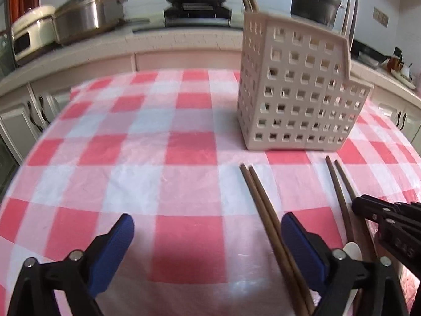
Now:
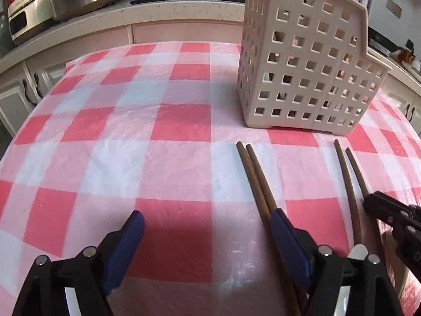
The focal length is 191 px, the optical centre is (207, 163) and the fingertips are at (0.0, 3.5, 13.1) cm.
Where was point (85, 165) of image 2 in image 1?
[104, 187]
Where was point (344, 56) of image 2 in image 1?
[330, 82]
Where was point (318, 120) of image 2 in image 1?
[310, 140]
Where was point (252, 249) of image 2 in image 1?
[258, 253]
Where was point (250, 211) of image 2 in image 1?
[255, 222]
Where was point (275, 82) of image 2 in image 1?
[270, 111]
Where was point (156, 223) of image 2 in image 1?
[175, 235]
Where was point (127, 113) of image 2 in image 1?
[140, 141]
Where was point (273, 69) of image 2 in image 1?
[269, 101]
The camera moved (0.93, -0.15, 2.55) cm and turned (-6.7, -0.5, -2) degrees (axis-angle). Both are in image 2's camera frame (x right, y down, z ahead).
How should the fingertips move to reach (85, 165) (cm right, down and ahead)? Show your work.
In image 1: (104, 187)
Lens distortion: too large to triangulate
Depth ≈ 14.9 cm
Right of the camera ≈ -11.3 cm
Down from the camera ≈ 0.1 cm
Offset = (right, down, depth) - fingertips = (-11.3, 0.1, 14.9) - (0.0, 3.5, 13.1) = (-11.3, -3.4, 1.8) cm
Between the fingers? no
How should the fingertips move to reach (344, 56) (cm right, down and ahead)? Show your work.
In image 1: (330, 82)
Lens distortion: too large to triangulate
Depth ≈ 11.1 cm
Right of the camera ≈ 11.7 cm
Down from the camera ≈ -9.1 cm
Offset = (right, down, depth) - fingertips = (11.7, -9.1, 11.1) - (0.0, 3.5, 13.1) = (11.7, -12.6, -2.0) cm
Between the fingers? no
